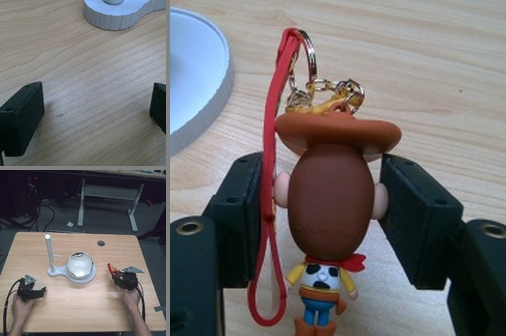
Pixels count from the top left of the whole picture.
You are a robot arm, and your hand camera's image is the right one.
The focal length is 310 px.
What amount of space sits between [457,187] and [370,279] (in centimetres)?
7.2

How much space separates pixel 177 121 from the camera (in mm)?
168

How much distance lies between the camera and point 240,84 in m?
0.209

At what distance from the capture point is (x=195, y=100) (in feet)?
0.585

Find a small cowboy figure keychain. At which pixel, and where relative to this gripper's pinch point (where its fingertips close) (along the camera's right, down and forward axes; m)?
[331, 203], offset (0.004, 0.003, -0.030)

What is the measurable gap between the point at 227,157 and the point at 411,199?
0.406 feet

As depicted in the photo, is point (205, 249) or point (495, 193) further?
point (495, 193)

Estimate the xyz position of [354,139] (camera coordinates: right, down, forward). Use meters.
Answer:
(0.004, -0.008, 0.089)

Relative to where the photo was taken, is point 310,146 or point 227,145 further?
point 227,145

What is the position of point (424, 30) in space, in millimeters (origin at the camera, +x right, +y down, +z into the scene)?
(70, -113, 260)

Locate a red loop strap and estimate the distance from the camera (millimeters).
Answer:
[271,174], 94 millimeters

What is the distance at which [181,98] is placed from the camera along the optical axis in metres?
0.179

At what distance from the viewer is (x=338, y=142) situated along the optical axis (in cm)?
9.0

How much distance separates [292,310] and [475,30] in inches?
10.07

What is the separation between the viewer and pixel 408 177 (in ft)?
0.294

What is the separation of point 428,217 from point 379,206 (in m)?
0.022

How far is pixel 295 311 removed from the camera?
0.430 feet

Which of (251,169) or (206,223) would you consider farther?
(251,169)

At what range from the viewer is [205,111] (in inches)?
7.01
